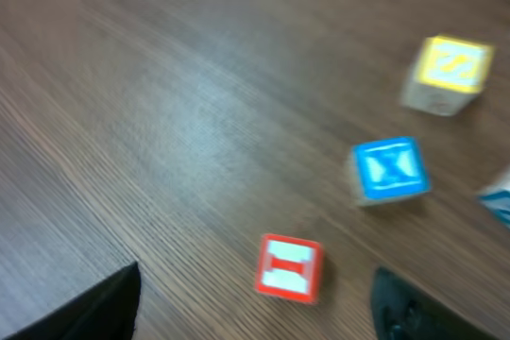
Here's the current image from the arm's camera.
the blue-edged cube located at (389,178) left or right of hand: right
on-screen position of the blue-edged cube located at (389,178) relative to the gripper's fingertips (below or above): above
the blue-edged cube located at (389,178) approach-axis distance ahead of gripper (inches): 2.7
